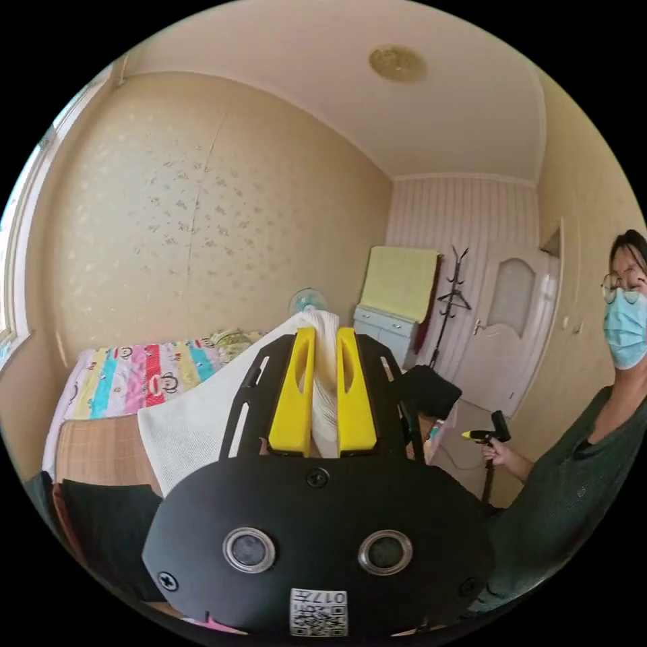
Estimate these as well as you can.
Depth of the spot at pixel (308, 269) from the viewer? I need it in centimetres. 184.3cm
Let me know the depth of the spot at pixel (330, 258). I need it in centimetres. 197.9cm
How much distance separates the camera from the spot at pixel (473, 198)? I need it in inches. 63.8in
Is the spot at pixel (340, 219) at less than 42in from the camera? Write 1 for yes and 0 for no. 0
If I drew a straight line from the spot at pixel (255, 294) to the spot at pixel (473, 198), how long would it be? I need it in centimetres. 285.1cm
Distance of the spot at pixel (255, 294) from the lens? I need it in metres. 1.551m
